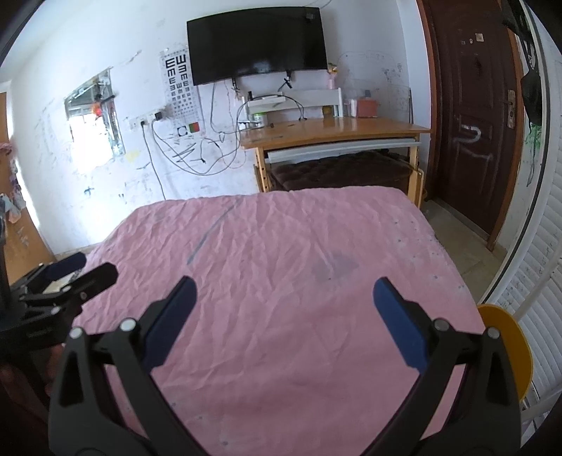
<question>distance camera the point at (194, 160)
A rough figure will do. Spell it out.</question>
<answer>One thousand five hundred two millimetres.</answer>
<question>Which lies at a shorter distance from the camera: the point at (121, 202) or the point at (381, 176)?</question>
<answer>The point at (381, 176).</answer>
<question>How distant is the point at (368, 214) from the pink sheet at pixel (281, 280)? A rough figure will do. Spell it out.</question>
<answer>One hundred sixty-seven millimetres.</answer>
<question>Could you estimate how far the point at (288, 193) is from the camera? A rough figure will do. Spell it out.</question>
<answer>Three hundred eighty-six millimetres.</answer>
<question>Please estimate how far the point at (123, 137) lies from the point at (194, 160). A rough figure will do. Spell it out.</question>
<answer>Six hundred seventy-four millimetres.</answer>
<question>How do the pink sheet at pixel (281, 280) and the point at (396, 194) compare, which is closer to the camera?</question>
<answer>The pink sheet at pixel (281, 280).</answer>
